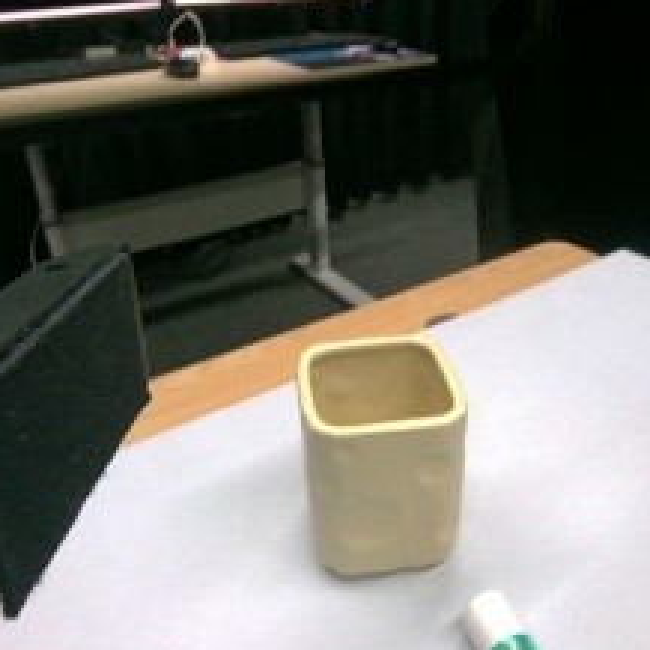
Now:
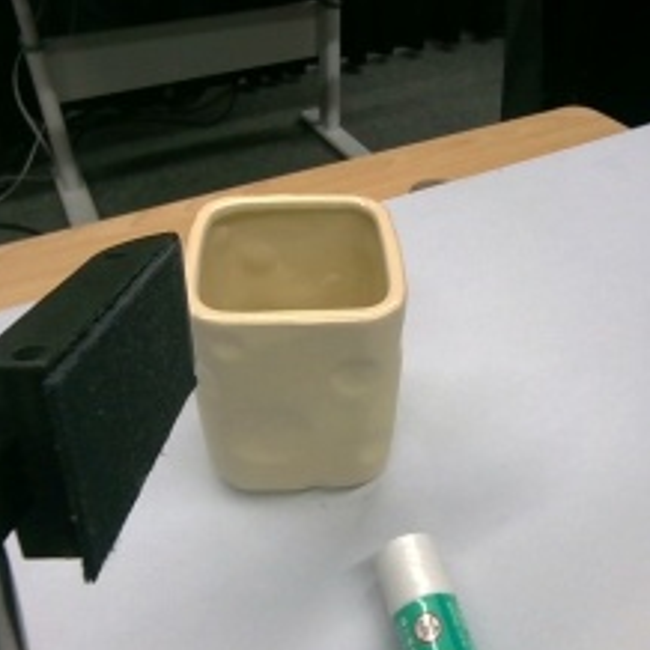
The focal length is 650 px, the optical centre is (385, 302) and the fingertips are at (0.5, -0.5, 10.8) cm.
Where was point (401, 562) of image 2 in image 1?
[483, 614]
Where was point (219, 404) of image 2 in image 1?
[330, 499]
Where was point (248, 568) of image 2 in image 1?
[359, 638]
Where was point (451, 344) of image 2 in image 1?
[488, 447]
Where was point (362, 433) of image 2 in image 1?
[439, 517]
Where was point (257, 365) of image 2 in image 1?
[364, 465]
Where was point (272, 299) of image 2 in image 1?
[364, 416]
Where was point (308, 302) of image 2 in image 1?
[394, 415]
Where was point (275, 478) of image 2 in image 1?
[371, 562]
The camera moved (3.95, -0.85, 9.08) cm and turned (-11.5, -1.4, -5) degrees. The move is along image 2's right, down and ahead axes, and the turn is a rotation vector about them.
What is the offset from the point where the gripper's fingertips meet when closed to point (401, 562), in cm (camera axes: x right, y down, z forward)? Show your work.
In image 1: (483, 614)
Lens distortion: small
With the camera's turn undone = (483, 614) rotated by (11.5, 1.4, 5) degrees = (471, 474)
Shift in y = 474 - 562 = -88 px
Pixels from centre = 474 - 302 = 172 px
Depth = (focal length * move down - pixels from centre * move ahead) / shift = (650 * (-0.85) - 172 * 9.08) / (-88) = (-552.5 - 1561.76) / (-88) = -2114.26 / (-88) = 24.0 cm
Right of the camera = (x - centre x) * depth / focal length = (401 - 385) * 24.0 / 650 = 0.6 cm
Down from the camera = (y - centre y) * depth / focal length = (562 - 302) * 24.0 / 650 = 9.6 cm
From the fingertips = (right, down, depth) - fingertips = (0.6, 9.6, 24.0) - (0.5, -0.5, 10.8) = (0.1, 10.1, 13.2) cm
If I closed now, would that point be between the fingertips? no
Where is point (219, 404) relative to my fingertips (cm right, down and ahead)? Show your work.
In image 1: (330, 499)
Lens distortion: small
With the camera's turn undone = (330, 499) rotated by (11.5, 1.4, 5) degrees = (337, 358)
Shift in x = 337 - 219 = 118 px
Pixels from centre = 337 - 385 = -48 px
Depth = (focal length * move right - pixels from centre * move ahead) / shift = (650 * 3.95 - (-48) * 9.08) / 118 = (2567.5 - (-435.84)) / 118 = 3003.34 / 118 = 25.5 cm
Right of the camera = (x - centre x) * depth / focal length = (219 - 385) * 25.5 / 650 = -6.5 cm
Down from the camera = (y - centre y) * depth / focal length = (404 - 302) * 25.5 / 650 = 4.0 cm
From the fingertips = (right, down, depth) - fingertips = (-6.5, 4.0, 25.5) - (0.5, -0.5, 10.8) = (-7.0, 4.5, 14.7) cm
If I closed now, would that point be between the fingertips? no
